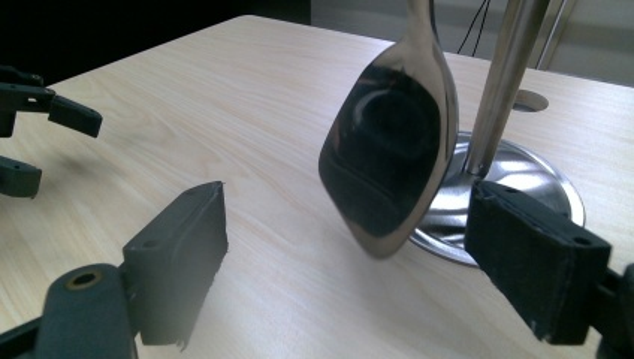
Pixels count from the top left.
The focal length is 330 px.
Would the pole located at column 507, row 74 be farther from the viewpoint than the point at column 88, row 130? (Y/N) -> N
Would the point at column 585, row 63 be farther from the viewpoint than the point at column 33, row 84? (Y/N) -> Y
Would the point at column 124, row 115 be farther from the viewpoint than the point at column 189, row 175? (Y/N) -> Y
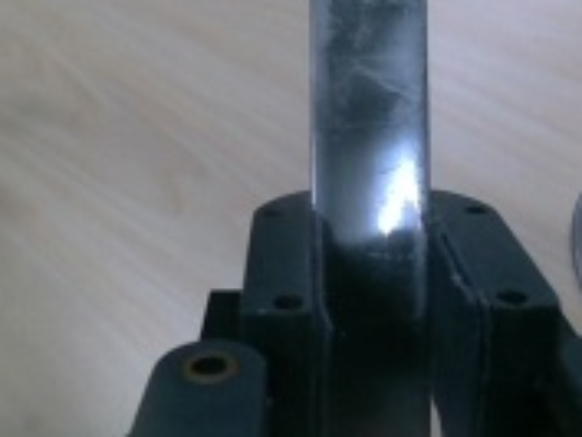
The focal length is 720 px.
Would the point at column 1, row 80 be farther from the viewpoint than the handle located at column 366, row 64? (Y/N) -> Y
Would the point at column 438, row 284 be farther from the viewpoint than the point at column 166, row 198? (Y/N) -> N
